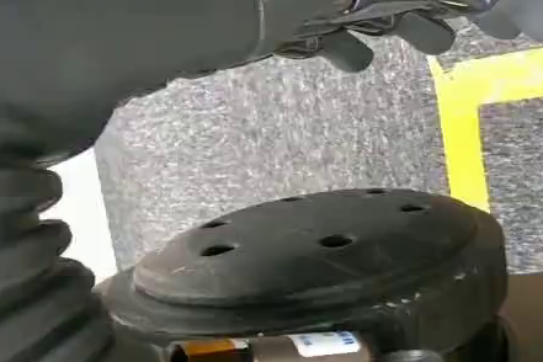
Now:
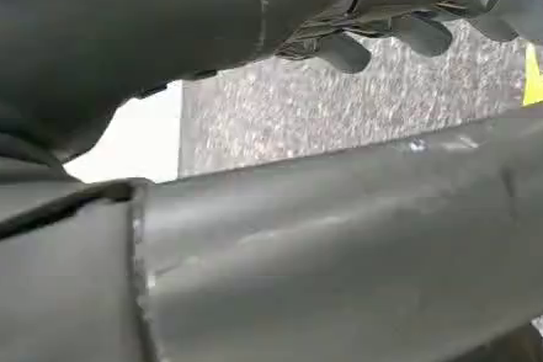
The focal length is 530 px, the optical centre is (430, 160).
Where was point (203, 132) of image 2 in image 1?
[137, 235]
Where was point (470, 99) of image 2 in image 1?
[390, 116]
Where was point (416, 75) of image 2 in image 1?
[333, 110]
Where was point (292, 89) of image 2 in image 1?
[217, 162]
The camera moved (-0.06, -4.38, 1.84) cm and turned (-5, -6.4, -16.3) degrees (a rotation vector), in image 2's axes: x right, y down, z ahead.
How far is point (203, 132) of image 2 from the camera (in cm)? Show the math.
In image 1: (137, 235)
Lens distortion: small
Corrected for the turn = (137, 235) rotated by (5, 6.4, 16.3) degrees = (208, 114)
Parallax in y = 114 - 132 = -18 px
Pixels from centre = 114 - 160 = -46 px
Depth = (focal length * move down - pixels from centre * move ahead) / parallax = (530 * (-4.38) - (-46) * 1.84) / (-18) = (-2321.4 - (-84.64)) / (-18) = -2236.76 / (-18) = 124.3 cm
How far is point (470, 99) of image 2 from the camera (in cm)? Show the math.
In image 1: (390, 116)
Lens distortion: small
Corrected for the turn = (390, 116) rotated by (5, 6.4, 16.3) degrees = (469, 68)
Parallax in y = 68 - 99 = -31 px
Pixels from centre = 68 - 160 = -92 px
Depth = (focal length * move down - pixels from centre * move ahead) / parallax = (530 * (-4.38) - (-92) * 1.84) / (-31) = (-2321.4 - (-169.28)) / (-31) = -2152.12 / (-31) = 69.4 cm
